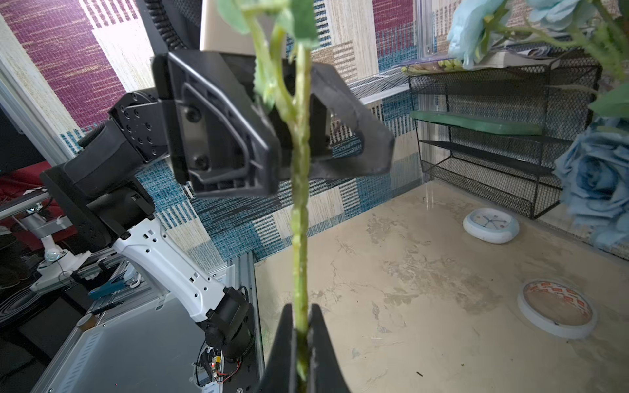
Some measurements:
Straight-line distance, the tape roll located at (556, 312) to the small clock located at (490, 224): 204 millimeters.
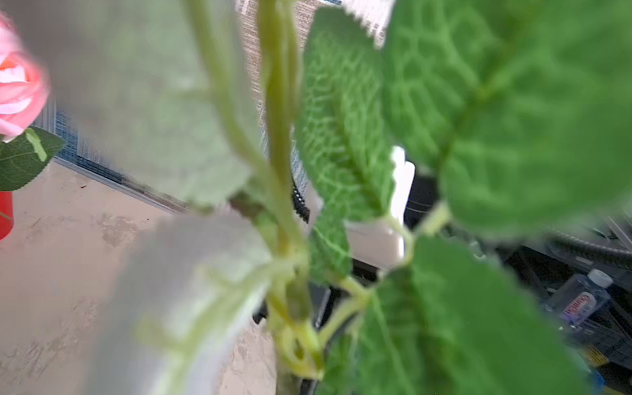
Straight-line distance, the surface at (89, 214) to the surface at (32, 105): 573 millimeters.
